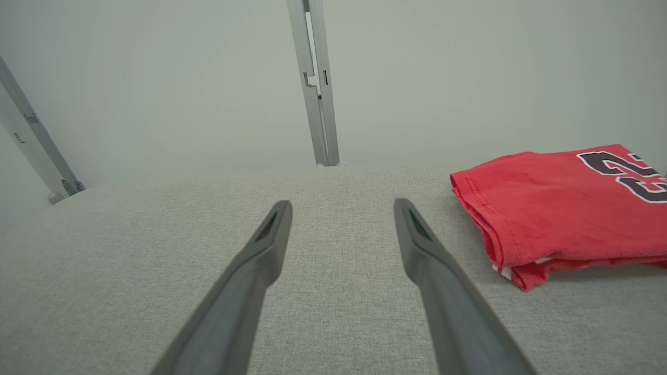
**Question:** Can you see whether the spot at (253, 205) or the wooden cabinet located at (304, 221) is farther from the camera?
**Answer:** not visible

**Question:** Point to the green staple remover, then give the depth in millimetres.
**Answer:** not in view

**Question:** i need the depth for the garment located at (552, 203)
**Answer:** 223 millimetres

